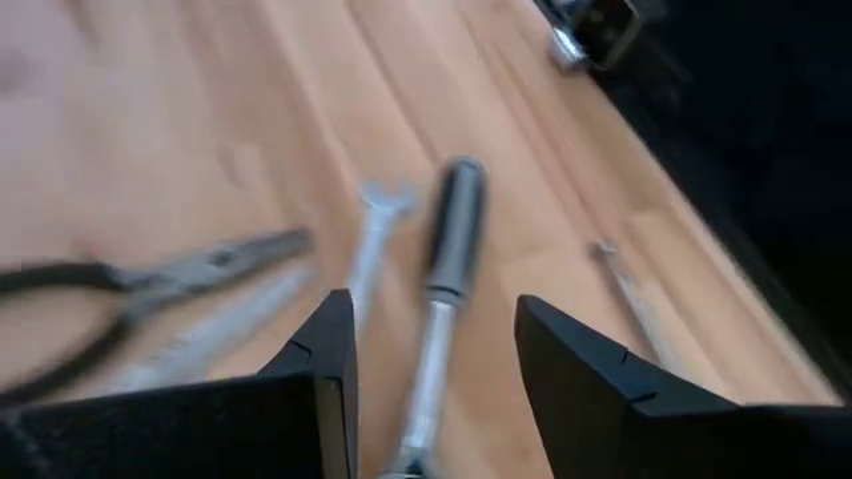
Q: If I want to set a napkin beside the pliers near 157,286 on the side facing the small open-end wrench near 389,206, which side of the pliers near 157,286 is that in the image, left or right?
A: right
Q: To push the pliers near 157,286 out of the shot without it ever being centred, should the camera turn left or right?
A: right
